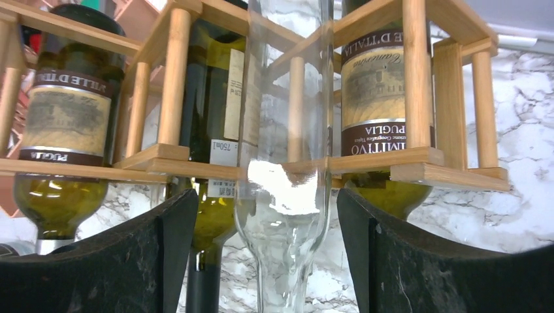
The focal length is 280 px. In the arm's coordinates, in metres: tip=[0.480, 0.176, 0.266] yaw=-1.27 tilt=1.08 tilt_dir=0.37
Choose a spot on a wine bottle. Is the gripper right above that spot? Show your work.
Wine bottle: at (74, 94)
Going straight down, the gripper lands at: (272, 195)
Gap right in the image ≈ -0.191 m
Gap up in the image ≈ 0.099 m
Image right, in the arm's axes = (cos(yaw), sin(yaw)) = (cos(-1.27), sin(-1.27)) = (0.296, -0.955)
Image up, in the arm's axes = (-sin(yaw), cos(yaw)) = (0.955, 0.296)
Move = gap right · image right + gap up · image up = -0.191 · (0.296, -0.955) + 0.099 · (0.955, 0.296) = (0.038, 0.212) m
Goal = tip + move = (0.480, 0.176) + (0.038, 0.212) = (0.518, 0.388) m
Length of the move = √(0.038² + 0.212²) = 0.215 m
Lined up (within 0.02 m)? 0.215 ≥ 0.02, so no
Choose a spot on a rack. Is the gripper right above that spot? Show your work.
Rack: at (422, 164)
Going straight down, the gripper lands at: (272, 195)
Gap right in the image ≈ 0.081 m
Gap up in the image ≈ 0.014 m
Image right, in the arm's axes = (cos(yaw), sin(yaw)) = (cos(-1.27), sin(-1.27)) = (0.296, -0.955)
Image up, in the arm's axes = (-sin(yaw), cos(yaw)) = (0.955, 0.296)
Move = gap right · image right + gap up · image up = 0.081 · (0.296, -0.955) + 0.014 · (0.955, 0.296) = (0.037, -0.073) m
Goal = tip + move = (0.480, 0.176) + (0.037, -0.073) = (0.517, 0.103) m
Length of the move = √(0.037² + (-0.073)²) = 0.082 m
Lined up (within 0.02 m)? 0.082 ≥ 0.02, so no
